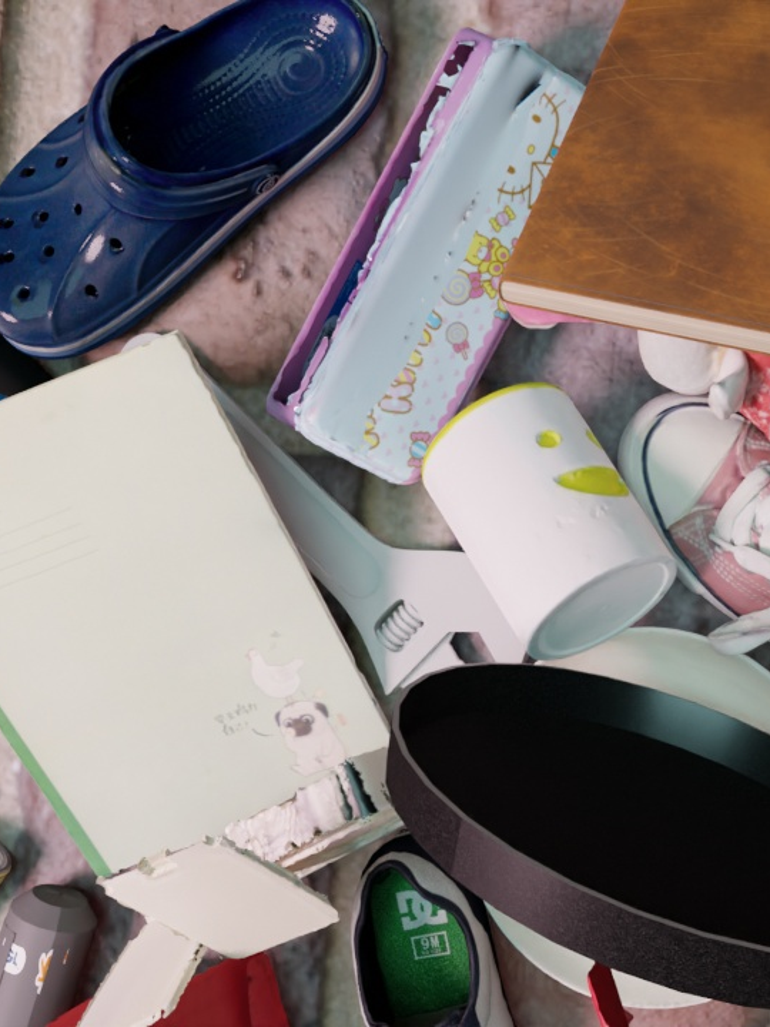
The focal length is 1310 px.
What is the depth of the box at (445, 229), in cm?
63.6
